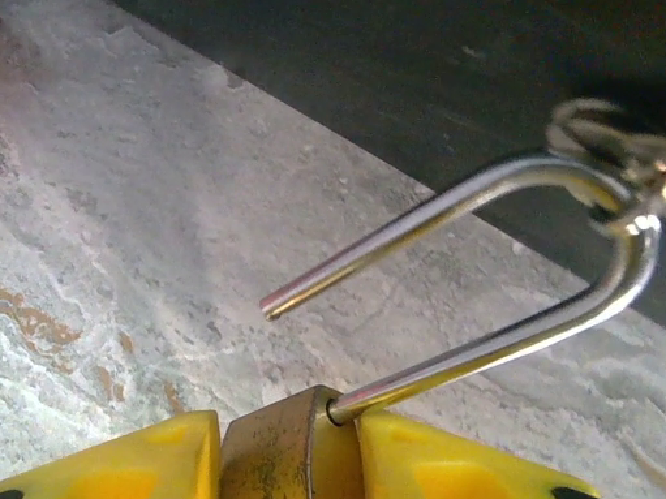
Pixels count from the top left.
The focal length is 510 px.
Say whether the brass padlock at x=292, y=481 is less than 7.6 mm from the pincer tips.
no
